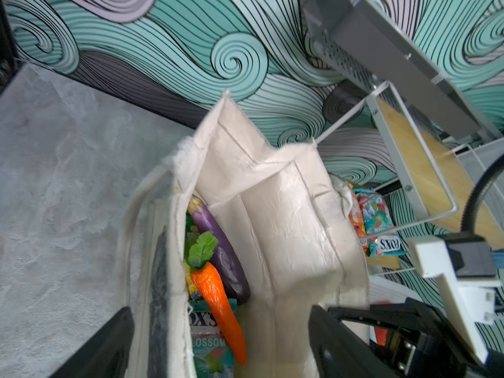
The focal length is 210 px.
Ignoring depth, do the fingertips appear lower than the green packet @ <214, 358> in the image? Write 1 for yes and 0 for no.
0.

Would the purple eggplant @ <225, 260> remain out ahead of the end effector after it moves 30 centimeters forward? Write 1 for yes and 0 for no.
0

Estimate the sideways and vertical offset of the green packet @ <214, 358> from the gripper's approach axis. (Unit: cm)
0.8 centimeters to the left / 24.2 centimeters down.

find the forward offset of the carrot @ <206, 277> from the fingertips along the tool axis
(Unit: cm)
Roughly 16.9 centimeters.

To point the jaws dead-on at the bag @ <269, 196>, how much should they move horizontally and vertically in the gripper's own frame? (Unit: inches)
2.9 inches to the right / 2.1 inches down.

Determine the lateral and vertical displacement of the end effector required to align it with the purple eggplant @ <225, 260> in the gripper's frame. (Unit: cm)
0.9 centimeters to the right / 16.0 centimeters down.

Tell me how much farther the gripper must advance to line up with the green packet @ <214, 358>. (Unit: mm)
Roughly 109 millimeters.

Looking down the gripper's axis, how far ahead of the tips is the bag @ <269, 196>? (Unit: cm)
Roughly 21.2 centimeters.

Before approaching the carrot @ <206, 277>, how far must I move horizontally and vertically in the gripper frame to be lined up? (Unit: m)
0.020 meters to the left / 0.157 meters down.

